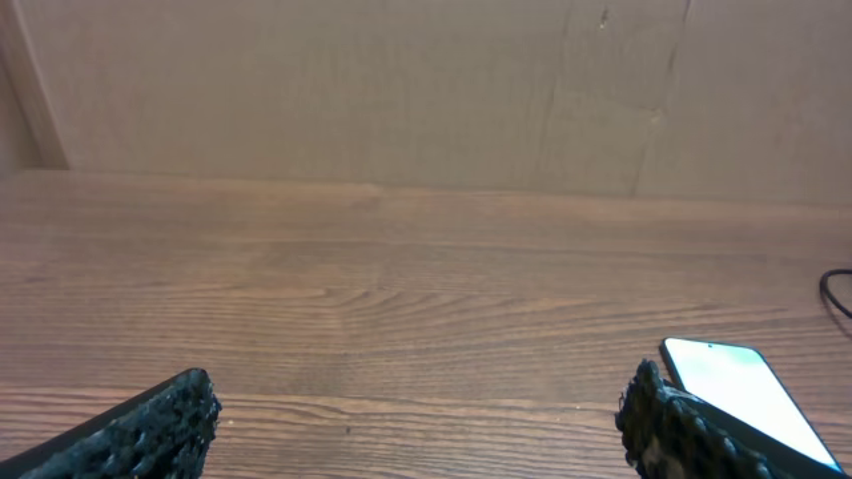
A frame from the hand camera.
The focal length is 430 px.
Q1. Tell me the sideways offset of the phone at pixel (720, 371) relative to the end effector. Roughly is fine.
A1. Right by 22cm

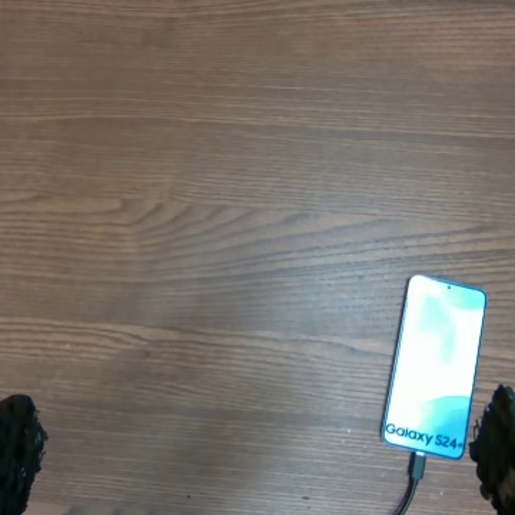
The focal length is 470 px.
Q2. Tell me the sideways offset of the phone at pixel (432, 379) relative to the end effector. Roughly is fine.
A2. Right by 15cm

